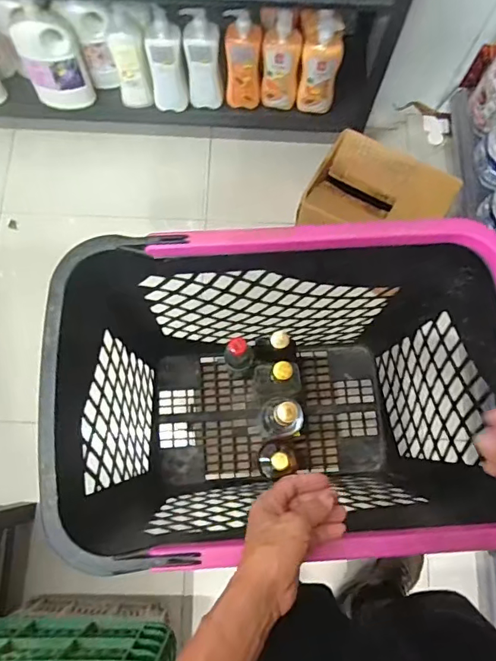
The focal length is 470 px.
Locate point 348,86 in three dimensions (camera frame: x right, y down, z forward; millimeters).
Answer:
(280, -679, 1341)

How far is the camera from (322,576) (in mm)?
1098

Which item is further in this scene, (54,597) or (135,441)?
(54,597)

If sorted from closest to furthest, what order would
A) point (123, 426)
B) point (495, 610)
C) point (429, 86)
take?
point (123, 426) < point (495, 610) < point (429, 86)

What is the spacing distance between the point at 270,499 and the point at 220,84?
113.5cm

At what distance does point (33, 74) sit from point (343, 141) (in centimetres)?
79.5

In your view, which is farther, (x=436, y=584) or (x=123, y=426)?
(x=436, y=584)

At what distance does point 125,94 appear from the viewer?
1262 millimetres

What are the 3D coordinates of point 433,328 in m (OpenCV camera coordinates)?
(0.289, -0.003, 0.745)

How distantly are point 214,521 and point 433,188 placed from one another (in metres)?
0.895

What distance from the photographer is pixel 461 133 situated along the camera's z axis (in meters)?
1.328

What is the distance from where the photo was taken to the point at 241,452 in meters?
0.945

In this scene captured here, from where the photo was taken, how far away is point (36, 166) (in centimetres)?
135.7

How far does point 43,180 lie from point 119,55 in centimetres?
41.2

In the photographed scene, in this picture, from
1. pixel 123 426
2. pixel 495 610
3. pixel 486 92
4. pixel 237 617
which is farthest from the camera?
pixel 486 92

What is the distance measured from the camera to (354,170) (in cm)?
116.0

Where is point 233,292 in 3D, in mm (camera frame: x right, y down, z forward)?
(-21, -56, 699)

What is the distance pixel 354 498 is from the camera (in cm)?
69.4

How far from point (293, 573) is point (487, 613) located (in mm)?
967

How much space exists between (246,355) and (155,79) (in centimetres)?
79.4

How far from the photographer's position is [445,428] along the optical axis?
2.375 ft

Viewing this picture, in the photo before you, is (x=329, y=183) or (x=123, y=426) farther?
(x=329, y=183)

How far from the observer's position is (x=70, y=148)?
1392 mm
